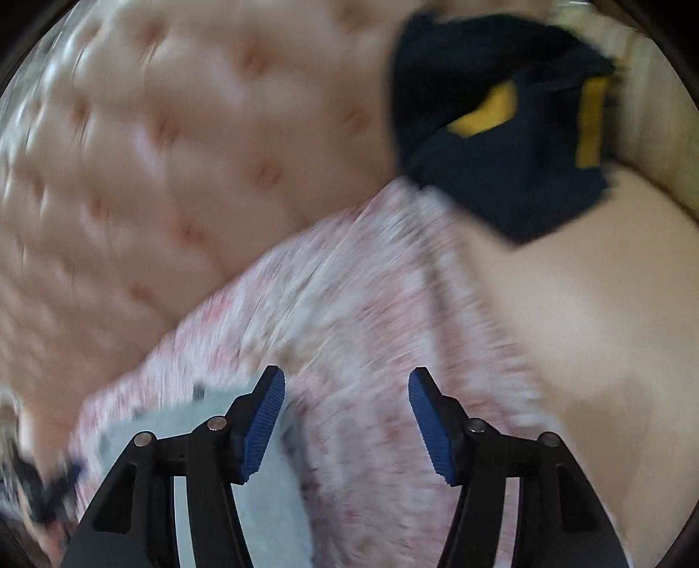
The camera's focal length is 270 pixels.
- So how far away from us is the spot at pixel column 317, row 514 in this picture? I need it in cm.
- About 14.0 centimeters.
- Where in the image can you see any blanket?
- column 371, row 306
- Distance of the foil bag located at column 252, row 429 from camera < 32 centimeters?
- I don't see the foil bag anywhere in the frame.
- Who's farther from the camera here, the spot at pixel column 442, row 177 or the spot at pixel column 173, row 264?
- The spot at pixel column 173, row 264.
